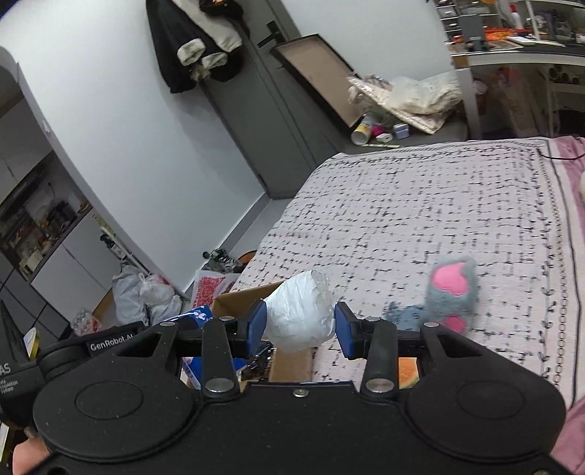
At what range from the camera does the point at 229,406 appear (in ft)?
0.162

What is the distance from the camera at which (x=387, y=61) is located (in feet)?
2.995

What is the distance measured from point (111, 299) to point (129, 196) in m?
1.356

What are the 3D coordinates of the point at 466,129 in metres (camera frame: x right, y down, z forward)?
(0.529, -0.358, 0.700)

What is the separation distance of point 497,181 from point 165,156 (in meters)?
1.485

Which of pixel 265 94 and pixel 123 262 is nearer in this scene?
pixel 265 94

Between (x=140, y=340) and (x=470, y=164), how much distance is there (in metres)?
0.639

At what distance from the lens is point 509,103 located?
64.0 cm

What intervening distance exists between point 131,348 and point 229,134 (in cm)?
178.7

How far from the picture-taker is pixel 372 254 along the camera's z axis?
18.76 inches

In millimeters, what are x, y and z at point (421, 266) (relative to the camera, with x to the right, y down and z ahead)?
(191, 39, 402)

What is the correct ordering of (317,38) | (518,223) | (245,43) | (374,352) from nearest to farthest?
(374,352)
(518,223)
(317,38)
(245,43)

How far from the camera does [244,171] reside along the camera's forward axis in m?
1.773

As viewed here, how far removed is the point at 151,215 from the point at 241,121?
0.778 metres

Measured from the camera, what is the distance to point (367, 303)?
41.1 centimetres

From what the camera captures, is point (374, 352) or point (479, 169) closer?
point (374, 352)

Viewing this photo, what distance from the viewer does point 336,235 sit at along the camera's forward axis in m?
0.563

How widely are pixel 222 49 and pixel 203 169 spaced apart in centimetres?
72.6

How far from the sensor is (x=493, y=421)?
0.118ft

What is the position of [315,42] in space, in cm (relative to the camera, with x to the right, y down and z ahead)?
(6.5, -84.5, 93.4)

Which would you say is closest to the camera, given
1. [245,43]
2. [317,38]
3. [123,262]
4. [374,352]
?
[374,352]

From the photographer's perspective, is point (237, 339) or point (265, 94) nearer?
point (237, 339)

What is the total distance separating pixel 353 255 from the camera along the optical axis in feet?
1.627
